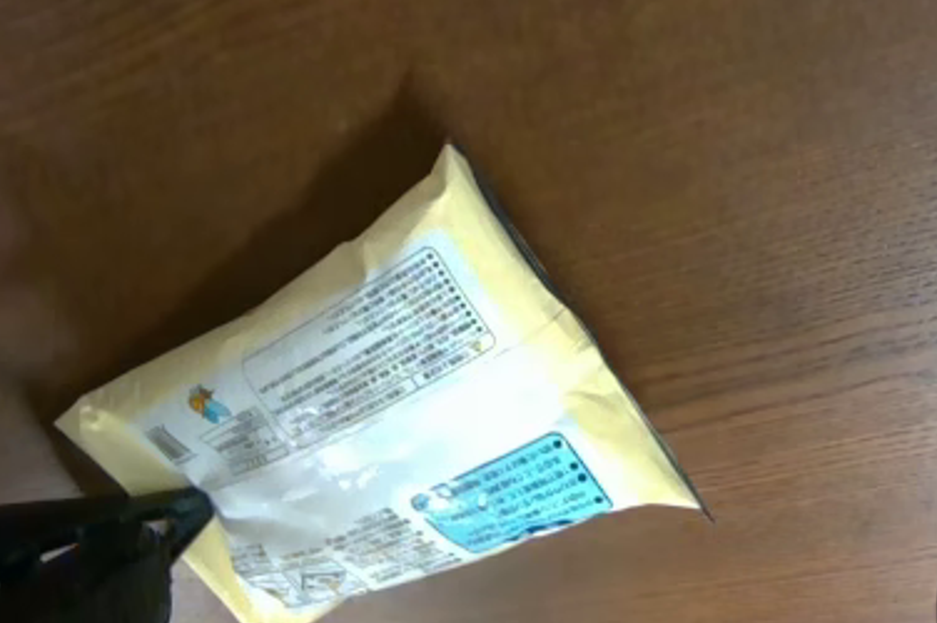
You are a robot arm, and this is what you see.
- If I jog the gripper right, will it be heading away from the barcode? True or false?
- true
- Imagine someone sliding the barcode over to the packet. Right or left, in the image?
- right
